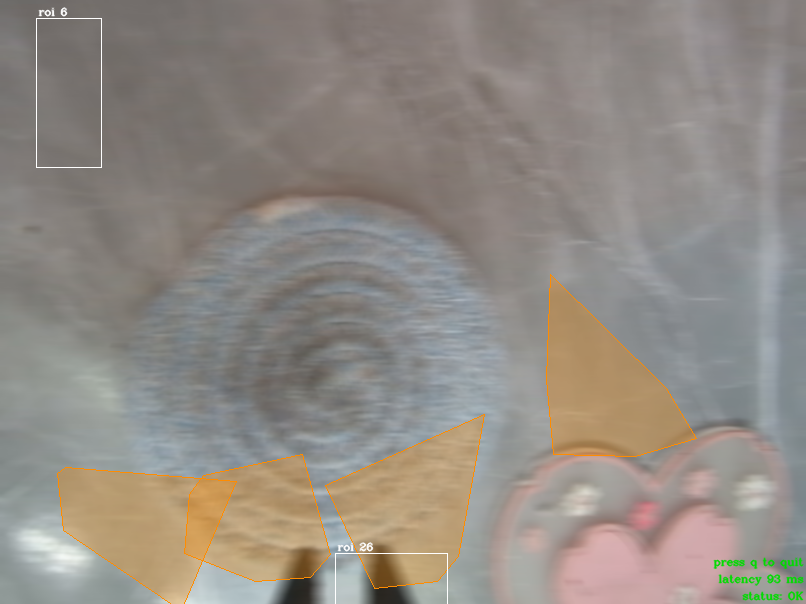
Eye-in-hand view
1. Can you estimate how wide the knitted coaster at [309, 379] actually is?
107 millimetres
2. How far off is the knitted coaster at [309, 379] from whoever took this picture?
128 millimetres
